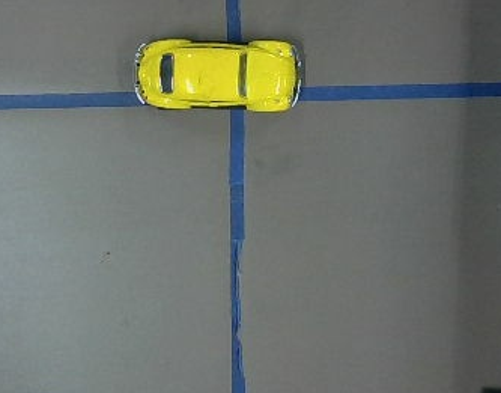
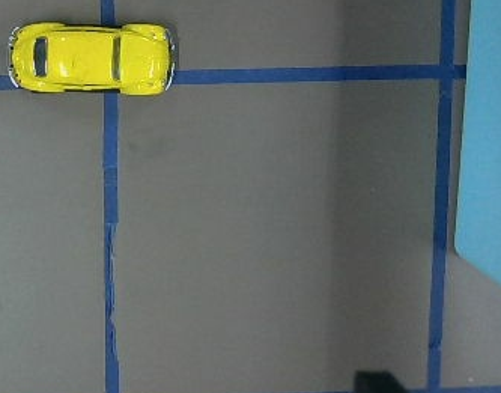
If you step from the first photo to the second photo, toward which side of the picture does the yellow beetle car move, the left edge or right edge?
left edge
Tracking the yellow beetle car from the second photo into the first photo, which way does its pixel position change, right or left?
right
